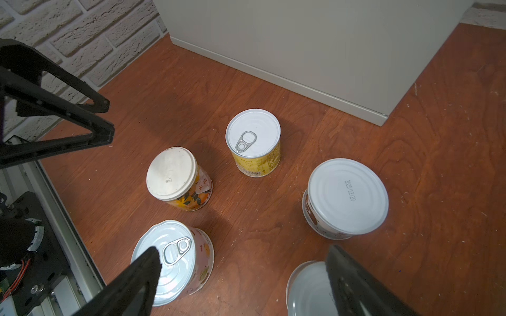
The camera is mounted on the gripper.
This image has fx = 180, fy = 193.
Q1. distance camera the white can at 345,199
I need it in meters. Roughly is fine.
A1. 0.18 meters

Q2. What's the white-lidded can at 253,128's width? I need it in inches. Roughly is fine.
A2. 3 inches

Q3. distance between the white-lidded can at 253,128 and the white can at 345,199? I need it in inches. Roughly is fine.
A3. 5 inches

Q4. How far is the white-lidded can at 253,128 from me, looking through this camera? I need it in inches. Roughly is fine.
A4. 10 inches

